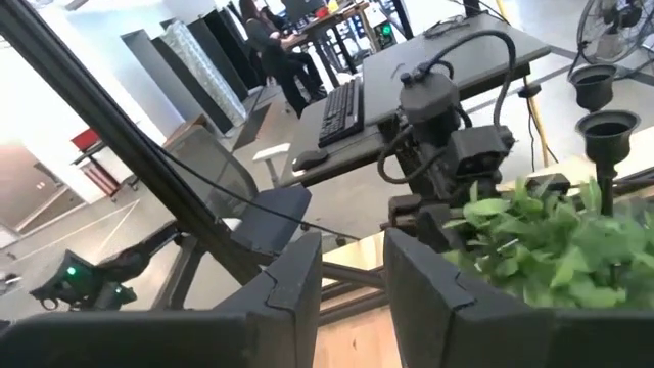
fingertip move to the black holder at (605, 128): Right by 18.4 cm, up by 1.3 cm, forward by 13.0 cm.
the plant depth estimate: 22.7 cm.
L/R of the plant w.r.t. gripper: Right.
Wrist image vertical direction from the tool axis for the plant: Down.
